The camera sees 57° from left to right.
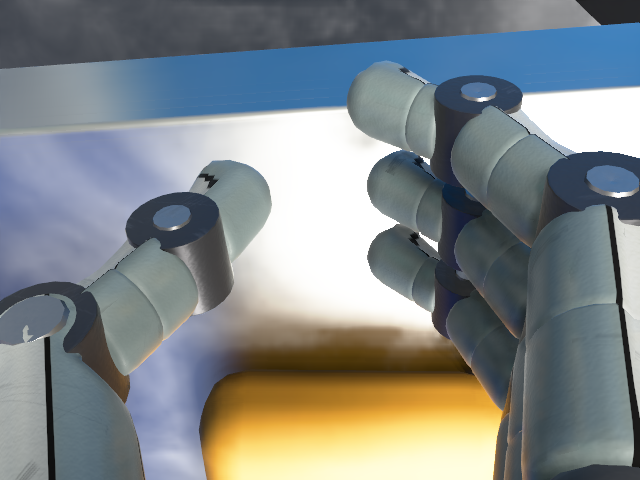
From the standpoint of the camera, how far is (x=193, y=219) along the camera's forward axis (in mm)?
102

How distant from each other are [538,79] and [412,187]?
55 mm

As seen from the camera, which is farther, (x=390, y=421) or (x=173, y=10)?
(x=173, y=10)

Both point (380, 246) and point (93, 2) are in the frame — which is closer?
point (380, 246)

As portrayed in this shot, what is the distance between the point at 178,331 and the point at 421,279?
0.10m

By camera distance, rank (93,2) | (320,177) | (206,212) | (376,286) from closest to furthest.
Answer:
(206,212), (320,177), (376,286), (93,2)

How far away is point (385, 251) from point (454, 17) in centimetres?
52.0

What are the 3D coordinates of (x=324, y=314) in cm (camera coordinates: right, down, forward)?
(0.1, 2.3, 18.3)

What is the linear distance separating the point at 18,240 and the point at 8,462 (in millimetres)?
109

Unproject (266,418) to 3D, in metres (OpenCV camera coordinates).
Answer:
(-0.016, 0.053, 0.175)

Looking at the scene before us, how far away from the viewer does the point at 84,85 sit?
0.518 feet

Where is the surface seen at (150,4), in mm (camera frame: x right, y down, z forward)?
(-163, -227, 571)

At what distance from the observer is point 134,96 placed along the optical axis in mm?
151

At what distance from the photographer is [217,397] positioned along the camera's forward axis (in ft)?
0.60

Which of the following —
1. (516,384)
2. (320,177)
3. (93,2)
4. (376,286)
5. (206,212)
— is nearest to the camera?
(516,384)

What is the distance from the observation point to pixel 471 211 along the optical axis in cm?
10.1

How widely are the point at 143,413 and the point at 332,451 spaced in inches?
3.13

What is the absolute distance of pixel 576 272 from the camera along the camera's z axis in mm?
61

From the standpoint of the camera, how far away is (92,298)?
88 millimetres

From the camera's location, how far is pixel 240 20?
58.2cm

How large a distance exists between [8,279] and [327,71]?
10.9 cm

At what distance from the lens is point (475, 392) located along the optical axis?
0.602ft

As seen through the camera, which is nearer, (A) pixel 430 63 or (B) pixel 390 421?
(A) pixel 430 63
